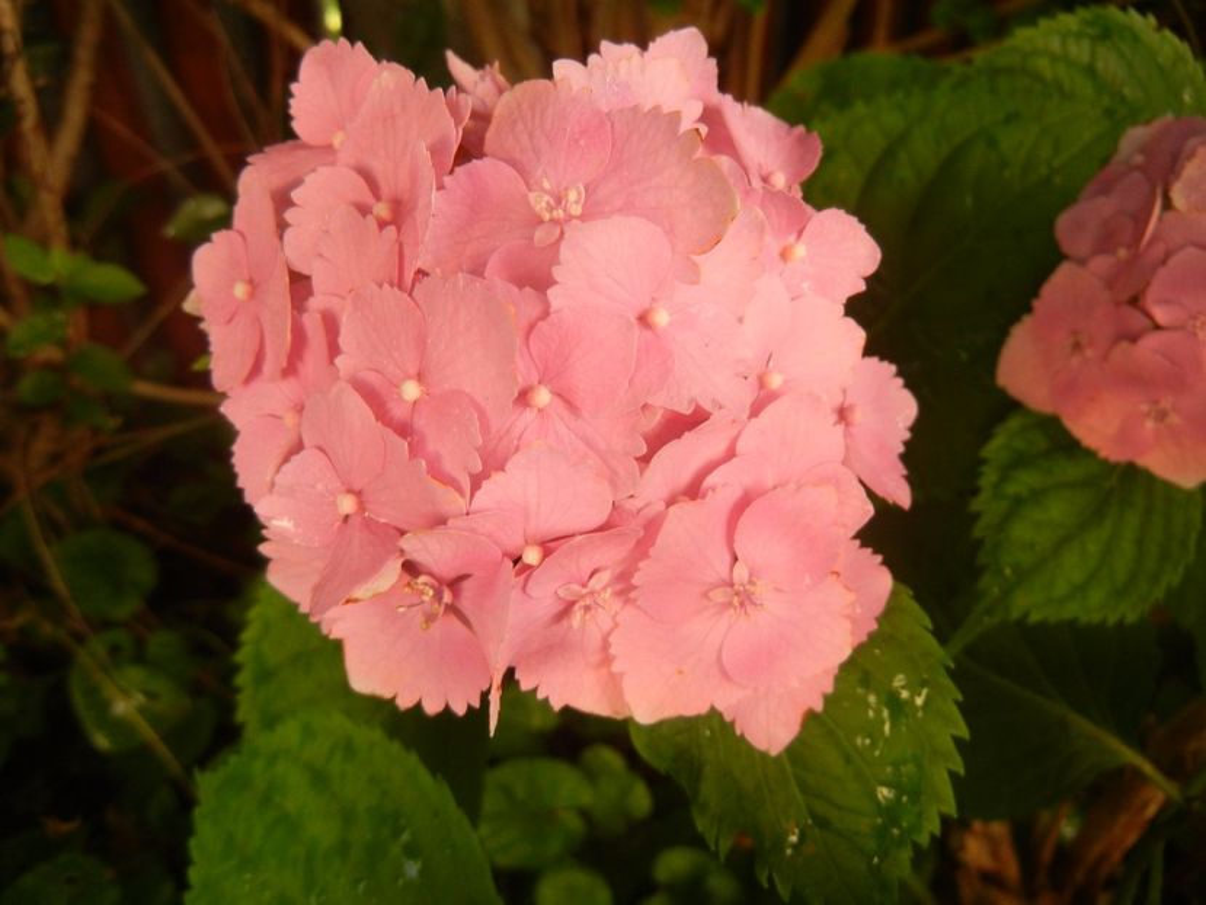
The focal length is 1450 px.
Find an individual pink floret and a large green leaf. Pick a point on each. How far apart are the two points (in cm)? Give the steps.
Individual pink floret: pixel (573, 181), depth ≈ 24.1 cm
Large green leaf: pixel (322, 687), depth ≈ 31.6 cm
Gap in the image plane ≈ 11.2 cm
Depth gap = 31.6 − 24.1 = 7.5 cm
Distance = √(gap in the image plane² + depth gap²) = √(11.2² + 7.5²) = 13.5 cm
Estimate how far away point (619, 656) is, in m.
0.253
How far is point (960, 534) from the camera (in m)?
0.342
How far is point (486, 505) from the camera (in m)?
0.236
